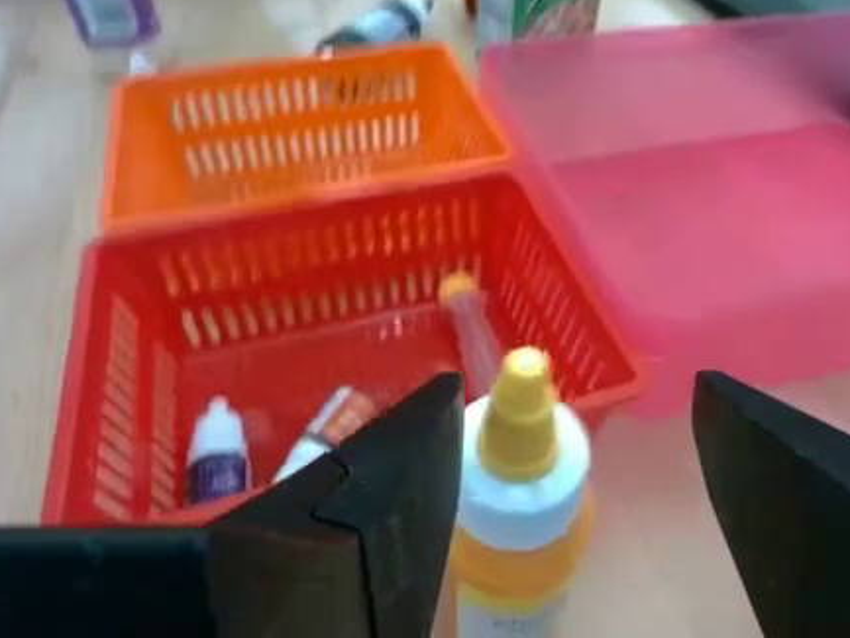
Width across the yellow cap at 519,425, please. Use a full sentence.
The true width of the yellow cap at 519,425 is 11 mm.
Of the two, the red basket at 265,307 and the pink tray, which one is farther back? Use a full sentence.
Between the red basket at 265,307 and the pink tray, the object deeper in the scene is the pink tray.
